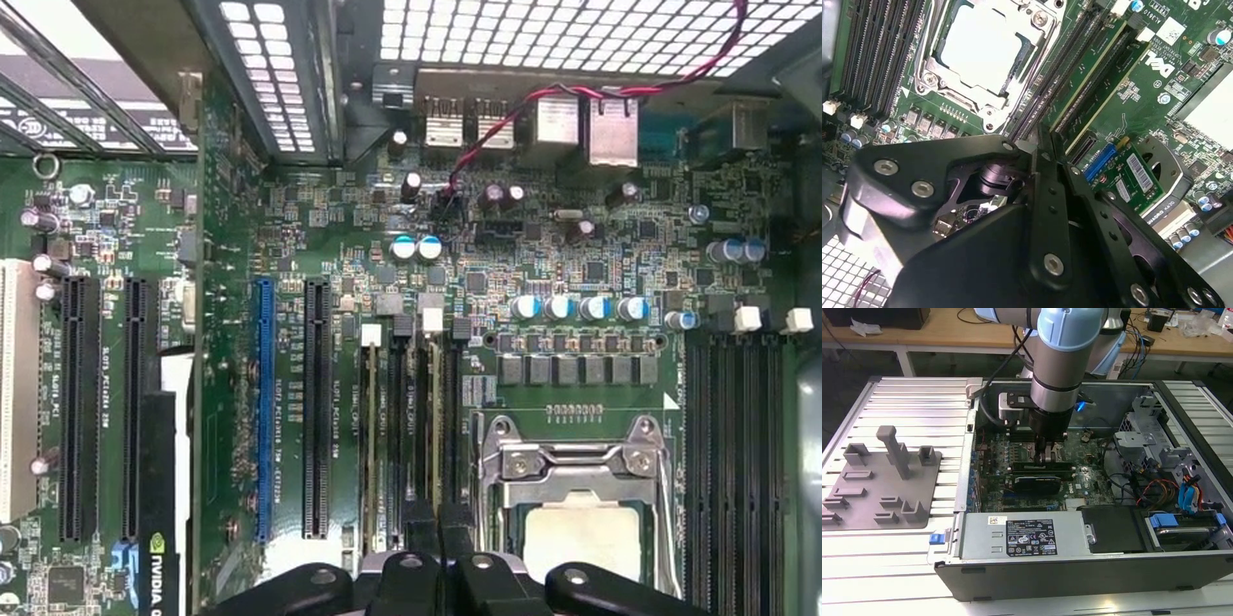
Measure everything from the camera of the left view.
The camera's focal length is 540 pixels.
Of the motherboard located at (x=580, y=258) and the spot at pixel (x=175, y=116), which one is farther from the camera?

The motherboard located at (x=580, y=258).

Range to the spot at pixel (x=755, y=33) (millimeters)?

147 mm.

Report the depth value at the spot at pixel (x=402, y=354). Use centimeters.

19.0 cm.

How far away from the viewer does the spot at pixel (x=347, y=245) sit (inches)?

7.7 in.

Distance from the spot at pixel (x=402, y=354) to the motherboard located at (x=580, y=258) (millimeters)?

77 mm.

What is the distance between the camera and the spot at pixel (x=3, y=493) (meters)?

0.165 m.

